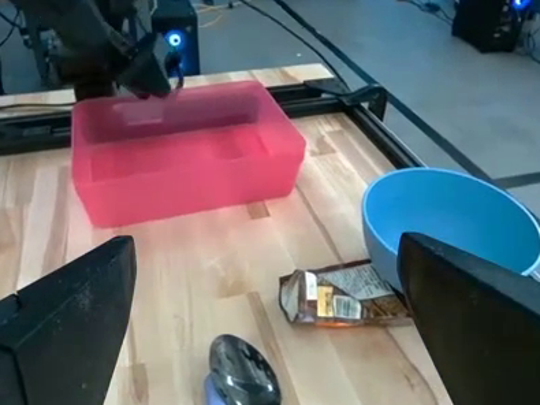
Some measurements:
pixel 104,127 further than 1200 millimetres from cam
No.
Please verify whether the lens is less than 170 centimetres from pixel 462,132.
No.
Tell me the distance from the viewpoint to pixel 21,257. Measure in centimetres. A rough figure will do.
43 centimetres.
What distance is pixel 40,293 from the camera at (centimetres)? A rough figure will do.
7 centimetres.
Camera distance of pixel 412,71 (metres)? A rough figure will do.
2.93 metres.
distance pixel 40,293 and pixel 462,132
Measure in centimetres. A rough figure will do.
253 centimetres.
